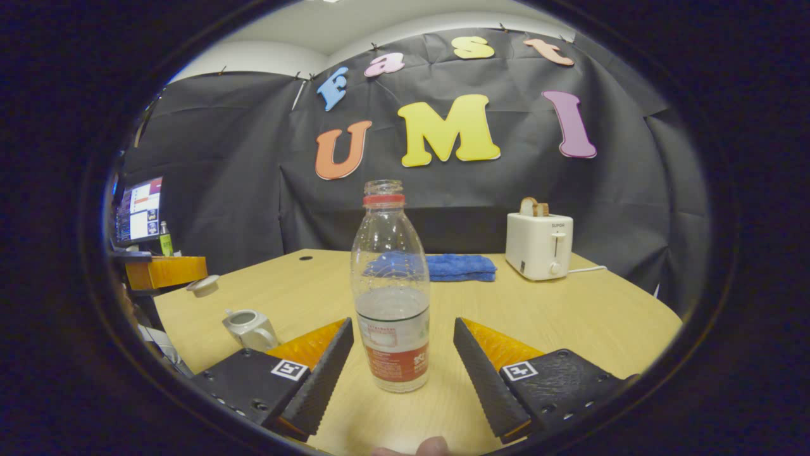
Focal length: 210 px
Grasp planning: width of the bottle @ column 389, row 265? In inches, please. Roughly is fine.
2 in
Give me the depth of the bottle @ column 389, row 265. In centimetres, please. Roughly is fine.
14 cm
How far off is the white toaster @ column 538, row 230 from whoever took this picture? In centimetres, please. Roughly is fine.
39 cm
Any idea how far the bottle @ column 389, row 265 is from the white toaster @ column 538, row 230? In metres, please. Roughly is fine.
0.40 m
